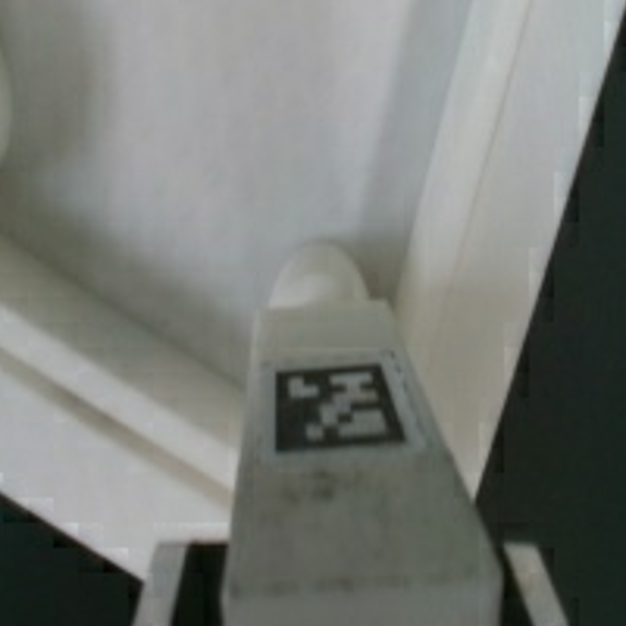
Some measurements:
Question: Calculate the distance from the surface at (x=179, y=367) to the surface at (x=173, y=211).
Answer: 2.7 centimeters

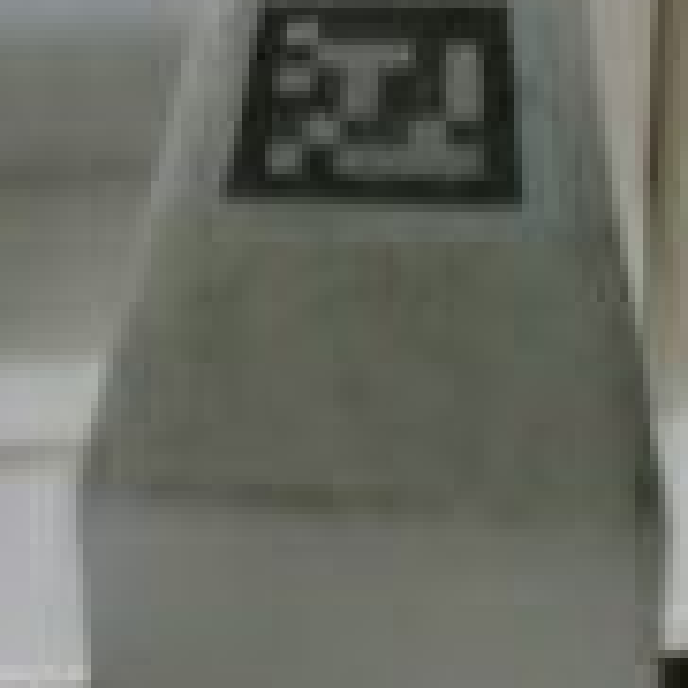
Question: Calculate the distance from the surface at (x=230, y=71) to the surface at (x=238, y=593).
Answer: 2.7 centimeters

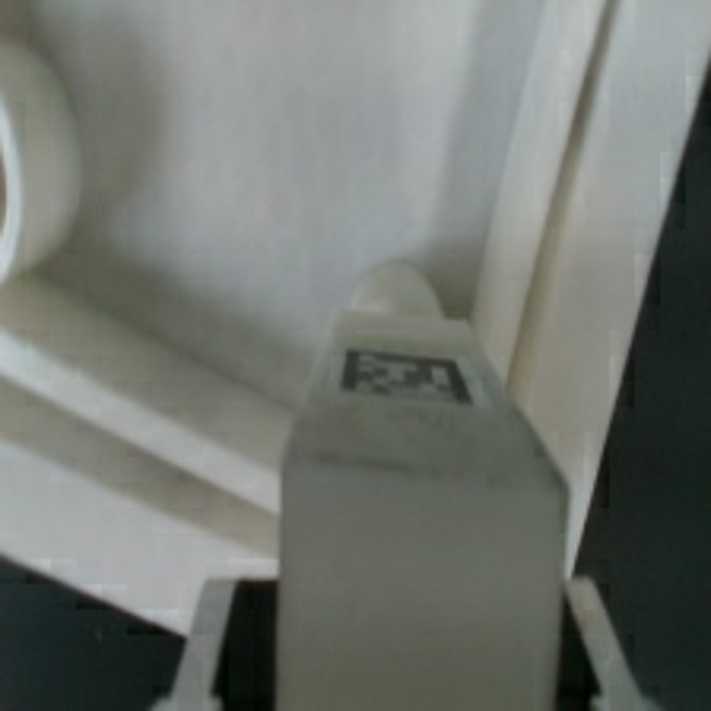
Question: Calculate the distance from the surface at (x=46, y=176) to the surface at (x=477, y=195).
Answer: 11.7 centimeters

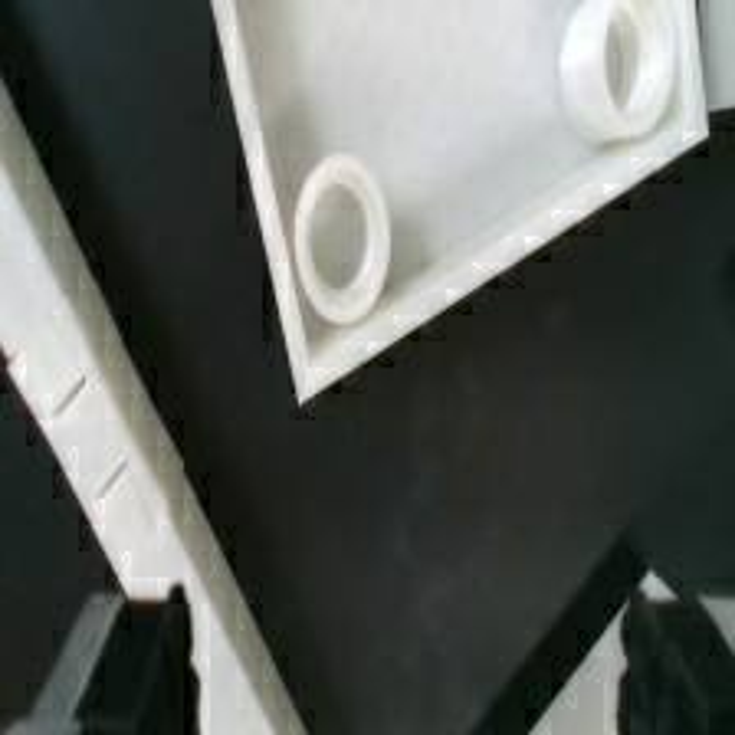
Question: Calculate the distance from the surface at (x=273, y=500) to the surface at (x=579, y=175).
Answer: 14.1 centimeters

